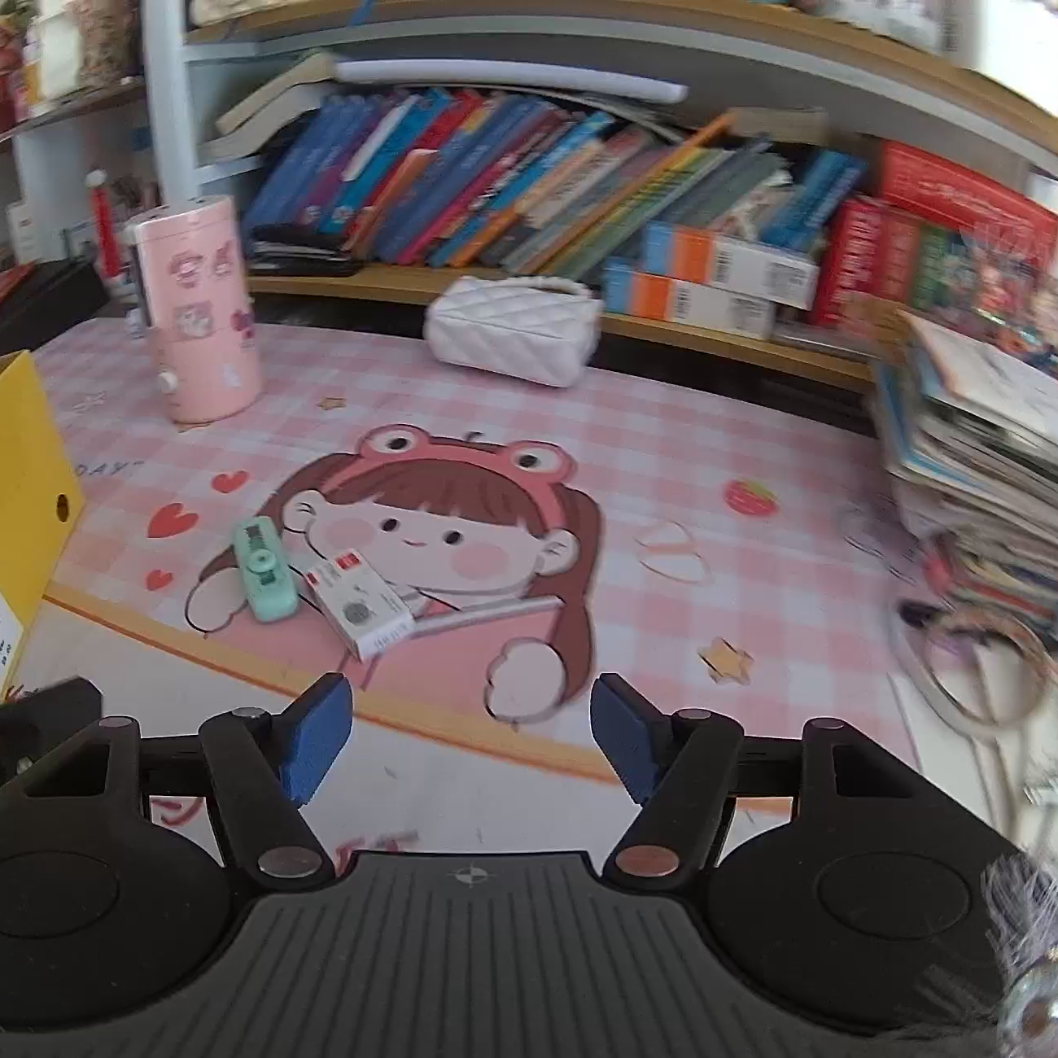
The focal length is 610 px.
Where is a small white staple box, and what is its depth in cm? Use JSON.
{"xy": [356, 596], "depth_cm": 28.2}
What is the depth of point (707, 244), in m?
0.430
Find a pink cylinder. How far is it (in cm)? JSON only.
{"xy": [188, 262], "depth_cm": 35.3}
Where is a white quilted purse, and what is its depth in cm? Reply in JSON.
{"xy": [531, 328], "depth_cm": 42.9}
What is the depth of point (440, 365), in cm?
49.2
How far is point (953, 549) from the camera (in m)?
0.290
